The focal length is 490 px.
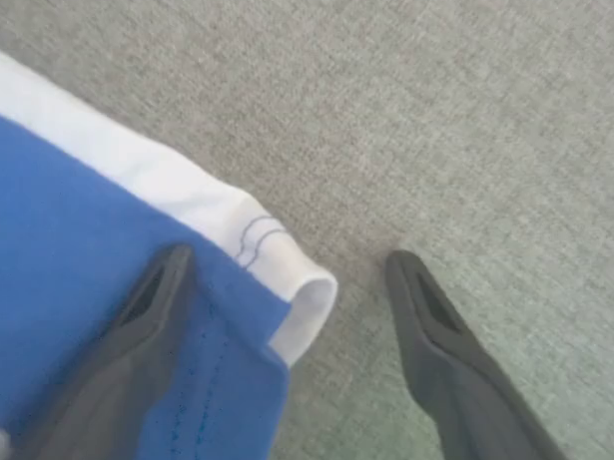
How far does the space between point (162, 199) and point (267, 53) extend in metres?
0.039

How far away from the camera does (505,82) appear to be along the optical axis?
0.116m

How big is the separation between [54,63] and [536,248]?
0.111m

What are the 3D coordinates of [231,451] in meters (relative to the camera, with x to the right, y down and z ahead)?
(-0.014, 0.042, 0.094)

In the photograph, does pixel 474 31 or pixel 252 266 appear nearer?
pixel 252 266

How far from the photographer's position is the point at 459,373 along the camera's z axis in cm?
7.6

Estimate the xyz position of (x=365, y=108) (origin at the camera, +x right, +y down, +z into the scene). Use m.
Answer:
(0.013, -0.027, 0.109)

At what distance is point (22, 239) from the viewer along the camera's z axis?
9.0cm

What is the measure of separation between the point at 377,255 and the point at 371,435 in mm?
36

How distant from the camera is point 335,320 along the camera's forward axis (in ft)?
0.338

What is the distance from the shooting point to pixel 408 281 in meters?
0.094

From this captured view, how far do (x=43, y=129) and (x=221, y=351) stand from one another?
5.6 centimetres

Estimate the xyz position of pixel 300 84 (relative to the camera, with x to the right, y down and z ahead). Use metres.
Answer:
(-0.001, -0.032, 0.106)

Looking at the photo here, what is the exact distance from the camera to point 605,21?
12.5 cm

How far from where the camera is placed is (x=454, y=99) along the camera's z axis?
113mm

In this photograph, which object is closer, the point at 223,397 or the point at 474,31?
the point at 223,397

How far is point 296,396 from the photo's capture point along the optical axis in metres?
0.100

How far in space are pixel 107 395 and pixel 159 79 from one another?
0.064 metres

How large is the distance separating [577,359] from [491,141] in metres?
0.051

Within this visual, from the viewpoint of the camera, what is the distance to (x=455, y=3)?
116 mm

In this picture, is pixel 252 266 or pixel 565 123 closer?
pixel 252 266
